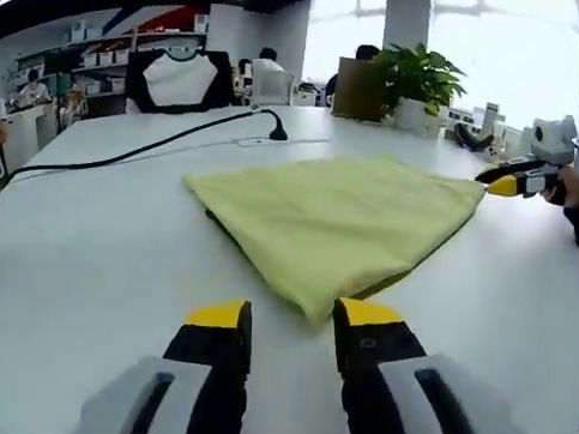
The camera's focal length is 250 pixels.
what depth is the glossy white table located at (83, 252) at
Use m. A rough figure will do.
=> It's about 0.15 m away.
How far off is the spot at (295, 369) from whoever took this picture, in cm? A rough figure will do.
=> I'd say 11 cm.
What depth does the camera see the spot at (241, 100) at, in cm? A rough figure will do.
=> Around 271 cm.
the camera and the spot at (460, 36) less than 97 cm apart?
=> No.
